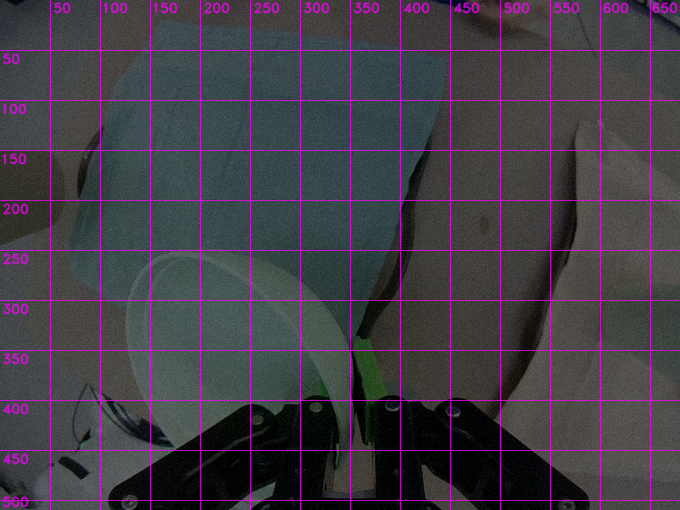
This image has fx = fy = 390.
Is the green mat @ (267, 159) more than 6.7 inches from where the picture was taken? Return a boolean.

True

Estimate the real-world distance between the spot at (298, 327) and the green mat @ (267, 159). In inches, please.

12.1 inches.

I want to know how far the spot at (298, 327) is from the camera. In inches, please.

4.9 inches.

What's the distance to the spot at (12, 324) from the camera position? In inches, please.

59.1 inches.

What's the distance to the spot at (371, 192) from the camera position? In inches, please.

14.9 inches.

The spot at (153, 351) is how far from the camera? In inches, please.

7.1 inches.

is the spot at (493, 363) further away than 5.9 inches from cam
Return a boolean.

True

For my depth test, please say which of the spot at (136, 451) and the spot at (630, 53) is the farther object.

The spot at (630, 53).

